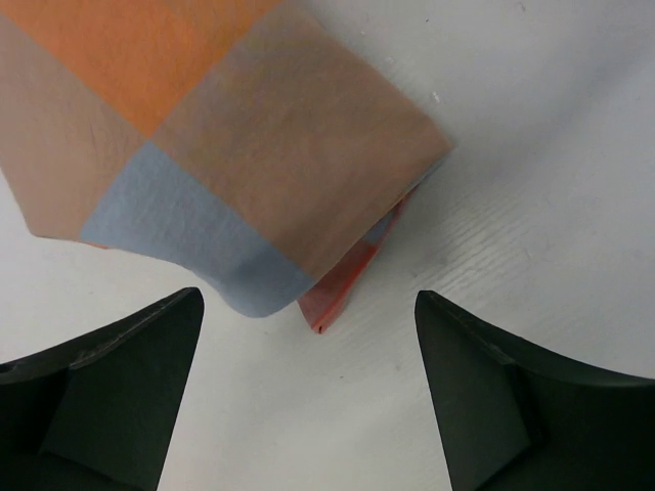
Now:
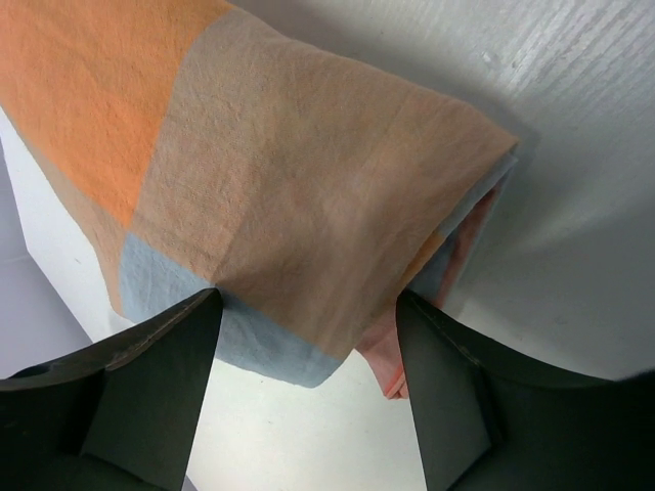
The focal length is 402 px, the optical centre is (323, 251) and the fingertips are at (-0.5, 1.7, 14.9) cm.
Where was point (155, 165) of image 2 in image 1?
[202, 88]
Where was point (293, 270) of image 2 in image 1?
[296, 203]
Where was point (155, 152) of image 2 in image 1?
[207, 77]
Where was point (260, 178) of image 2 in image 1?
[290, 125]
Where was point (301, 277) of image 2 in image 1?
[305, 212]
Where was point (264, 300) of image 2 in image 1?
[268, 224]
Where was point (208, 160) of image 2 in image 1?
[255, 99]
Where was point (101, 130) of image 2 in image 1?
[148, 40]
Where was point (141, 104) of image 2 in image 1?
[208, 33]
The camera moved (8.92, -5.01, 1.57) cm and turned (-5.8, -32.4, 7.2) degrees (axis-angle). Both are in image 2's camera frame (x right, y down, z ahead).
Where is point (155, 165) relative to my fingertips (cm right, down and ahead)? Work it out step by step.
Same point in image 1: (202, 88)
Lens distortion: small
Without the rotation = (202, 88) rotated by (5.8, 32.4, -7.2) degrees = (412, 44)
Parallax in x = 412 − 155 = 257 px
Pixels from centre = 412 − 323 = 89 px
Depth = (focal length × move right − pixels from centre × move ahead) / parallax = (402 × 8.92 − 89 × 1.57) / 257 = (3585.84 − 139.73) / 257 = 3446.11 / 257 = 13.4 cm
Right of the camera = (x − centre x) × depth / focal length = (155 − 323) × 13.4 / 402 = -5.6 cm
Down from the camera = (y − centre y) × depth / focal length = (165 − 251) × 13.4 / 402 = -2.9 cm
From the fingertips = (right, down, depth) − fingertips = (-5.6, -2.9, 13.4) − (-0.5, 1.7, 14.9) = (-5.1, -4.6, -1.5) cm
Is that point where the fingertips would close? no
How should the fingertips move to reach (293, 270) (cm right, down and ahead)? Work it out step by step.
Same point in image 1: (296, 203)
Lens distortion: small
Without the rotation = (296, 203) rotated by (5.8, 32.4, -7.2) degrees = (533, 139)
Parallax in x = 533 − 293 = 240 px
Pixels from centre = 533 − 323 = 210 px
Depth = (focal length × move right − pixels from centre × move ahead) / parallax = (402 × 8.92 − 210 × 1.57) / 240 = (3585.84 − 329.7) / 240 = 3256.14 / 240 = 13.6 cm
Right of the camera = (x − centre x) × depth / focal length = (293 − 323) × 13.6 / 402 = -1.0 cm
Down from the camera = (y − centre y) × depth / focal length = (270 − 251) × 13.6 / 402 = 0.6 cm
From the fingertips = (right, down, depth) − fingertips = (-1.0, 0.6, 13.6) − (-0.5, 1.7, 14.9) = (-0.5, -1.1, -1.3) cm
Is that point where the fingertips would close? maybe
